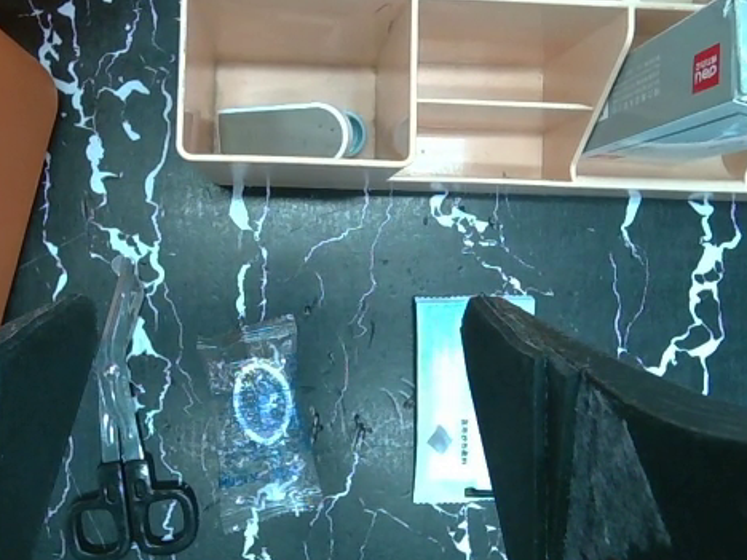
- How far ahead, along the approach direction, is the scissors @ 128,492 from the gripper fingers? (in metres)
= 0.015
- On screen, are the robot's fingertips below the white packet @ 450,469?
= no
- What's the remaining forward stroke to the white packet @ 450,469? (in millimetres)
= 24
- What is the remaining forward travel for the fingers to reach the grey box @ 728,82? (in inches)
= 2.5
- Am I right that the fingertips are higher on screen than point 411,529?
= yes
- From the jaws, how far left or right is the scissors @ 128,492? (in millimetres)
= 80 left
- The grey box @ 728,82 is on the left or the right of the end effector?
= right
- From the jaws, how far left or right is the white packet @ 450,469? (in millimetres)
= 76 right
